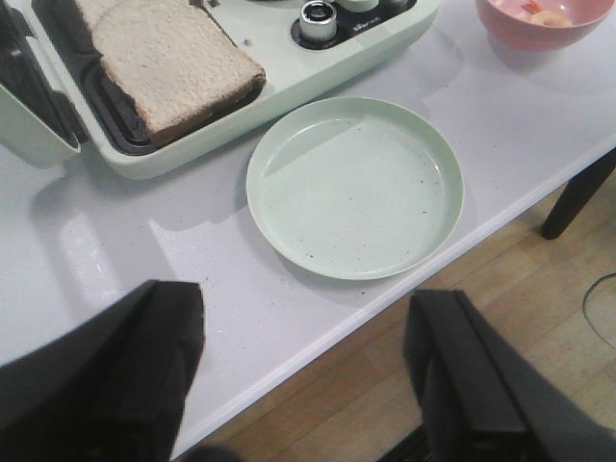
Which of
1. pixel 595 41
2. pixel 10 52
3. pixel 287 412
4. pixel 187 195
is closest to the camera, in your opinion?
pixel 10 52

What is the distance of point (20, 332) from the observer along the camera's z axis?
37.0cm

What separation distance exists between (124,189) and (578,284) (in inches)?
45.08

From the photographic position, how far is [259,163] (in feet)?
1.383

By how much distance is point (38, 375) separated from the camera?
2.85 inches

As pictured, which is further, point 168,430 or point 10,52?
point 10,52

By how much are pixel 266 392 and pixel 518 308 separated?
981 millimetres

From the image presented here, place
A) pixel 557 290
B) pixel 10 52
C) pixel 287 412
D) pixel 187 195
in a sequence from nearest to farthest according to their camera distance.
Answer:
pixel 10 52
pixel 187 195
pixel 287 412
pixel 557 290

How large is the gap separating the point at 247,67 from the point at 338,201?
0.135 metres

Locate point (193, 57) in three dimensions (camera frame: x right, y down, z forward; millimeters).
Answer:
(-96, -127, 395)

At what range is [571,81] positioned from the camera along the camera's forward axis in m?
0.480

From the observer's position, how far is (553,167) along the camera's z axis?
0.430 m

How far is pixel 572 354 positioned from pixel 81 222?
1107mm

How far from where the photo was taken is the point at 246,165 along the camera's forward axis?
44.0 centimetres

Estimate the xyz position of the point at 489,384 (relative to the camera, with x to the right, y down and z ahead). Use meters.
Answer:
(0.030, 0.029, 0.080)

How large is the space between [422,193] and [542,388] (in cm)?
34.3

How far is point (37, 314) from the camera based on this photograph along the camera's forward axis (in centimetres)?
37.7

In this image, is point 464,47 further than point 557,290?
No

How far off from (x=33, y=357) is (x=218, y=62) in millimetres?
350

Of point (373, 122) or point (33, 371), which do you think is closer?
point (33, 371)

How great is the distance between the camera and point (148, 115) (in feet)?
1.207

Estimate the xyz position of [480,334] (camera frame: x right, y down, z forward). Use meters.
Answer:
(0.034, 0.024, 0.093)

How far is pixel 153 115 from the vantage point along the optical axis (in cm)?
36.7
